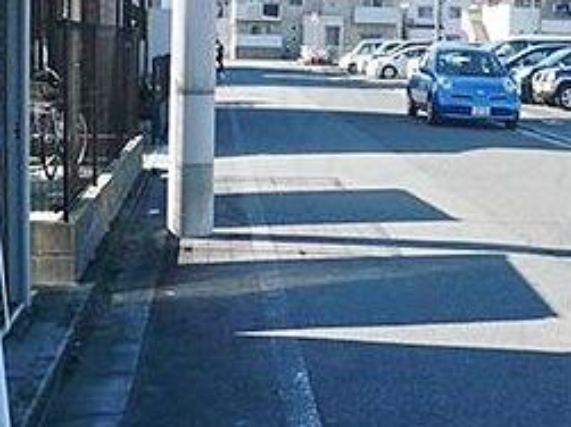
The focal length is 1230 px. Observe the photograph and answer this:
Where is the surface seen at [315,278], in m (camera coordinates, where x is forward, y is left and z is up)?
(8.99, -0.22, -0.47)

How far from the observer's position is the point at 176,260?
382 inches

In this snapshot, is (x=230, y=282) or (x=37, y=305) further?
(x=230, y=282)

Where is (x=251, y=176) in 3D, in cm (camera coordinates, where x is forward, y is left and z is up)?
(1517, 41, 46)

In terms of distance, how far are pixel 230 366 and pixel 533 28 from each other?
72.9 metres

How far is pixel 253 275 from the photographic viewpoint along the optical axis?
9.11 m

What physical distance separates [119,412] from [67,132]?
2.78 m

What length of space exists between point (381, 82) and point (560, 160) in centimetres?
2781

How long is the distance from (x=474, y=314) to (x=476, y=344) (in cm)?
76

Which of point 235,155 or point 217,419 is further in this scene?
point 235,155

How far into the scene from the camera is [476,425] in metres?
5.62

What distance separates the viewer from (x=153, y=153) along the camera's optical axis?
57.1 ft

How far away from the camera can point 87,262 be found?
8832 millimetres

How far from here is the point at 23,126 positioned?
23.2 feet

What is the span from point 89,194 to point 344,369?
141 inches

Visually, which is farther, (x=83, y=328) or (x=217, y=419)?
(x=83, y=328)

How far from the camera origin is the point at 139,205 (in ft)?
40.9

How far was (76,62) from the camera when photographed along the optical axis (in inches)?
361

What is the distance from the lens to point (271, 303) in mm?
8210

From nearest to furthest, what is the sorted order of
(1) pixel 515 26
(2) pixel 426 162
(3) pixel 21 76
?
1. (3) pixel 21 76
2. (2) pixel 426 162
3. (1) pixel 515 26

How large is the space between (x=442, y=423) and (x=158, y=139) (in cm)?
1440

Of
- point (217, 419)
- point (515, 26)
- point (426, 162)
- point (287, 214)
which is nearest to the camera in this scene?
point (217, 419)

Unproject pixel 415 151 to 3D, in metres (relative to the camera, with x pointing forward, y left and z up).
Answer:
(18.37, -1.94, 0.94)
